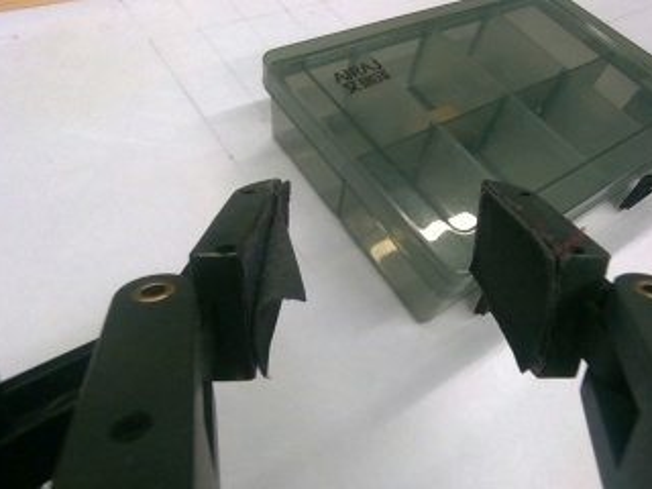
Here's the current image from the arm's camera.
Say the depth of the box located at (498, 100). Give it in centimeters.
Somewhere near 20.9 centimeters.

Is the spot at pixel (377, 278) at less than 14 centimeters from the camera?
no

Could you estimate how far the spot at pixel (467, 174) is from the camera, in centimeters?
Its depth is about 18.8 centimeters.

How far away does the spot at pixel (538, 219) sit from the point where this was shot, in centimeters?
Around 8.8 centimeters.

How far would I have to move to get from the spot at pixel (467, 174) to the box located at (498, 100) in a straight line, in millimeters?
About 50 millimeters apart.

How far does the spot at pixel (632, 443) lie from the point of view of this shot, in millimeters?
Roughly 60 millimeters.

